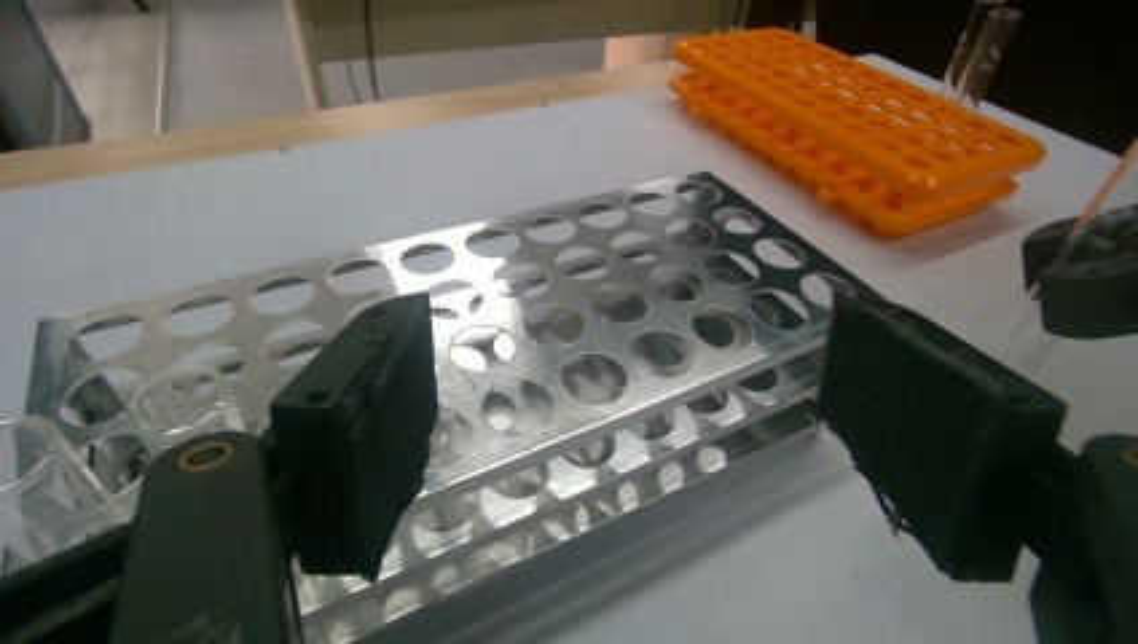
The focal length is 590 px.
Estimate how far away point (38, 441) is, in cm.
13.7
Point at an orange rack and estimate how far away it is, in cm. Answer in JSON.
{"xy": [903, 159], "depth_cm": 33.5}
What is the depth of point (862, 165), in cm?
34.7
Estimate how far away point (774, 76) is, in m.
0.426
